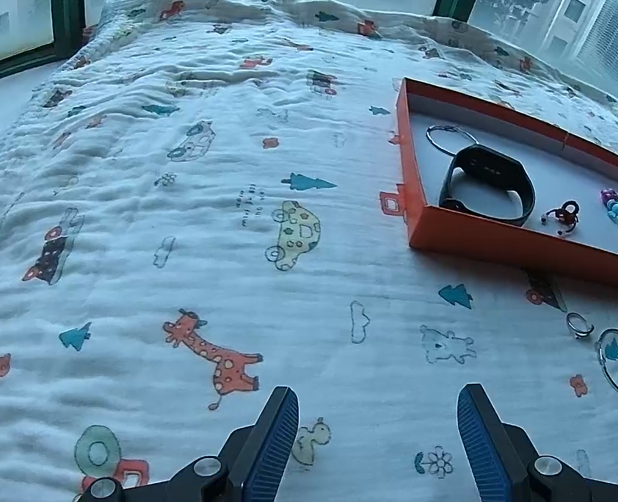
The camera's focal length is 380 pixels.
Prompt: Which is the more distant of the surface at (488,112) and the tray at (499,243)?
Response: The surface at (488,112) is further.

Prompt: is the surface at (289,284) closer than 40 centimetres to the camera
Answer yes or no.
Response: Yes

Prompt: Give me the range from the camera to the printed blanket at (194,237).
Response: The camera is 19.3 centimetres from the printed blanket at (194,237).

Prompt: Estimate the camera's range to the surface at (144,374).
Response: The surface at (144,374) sits about 14.0 centimetres away.

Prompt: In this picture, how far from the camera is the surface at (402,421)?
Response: Approximately 13.5 centimetres.

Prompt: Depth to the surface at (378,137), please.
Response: It's roughly 28.2 centimetres from the lens.

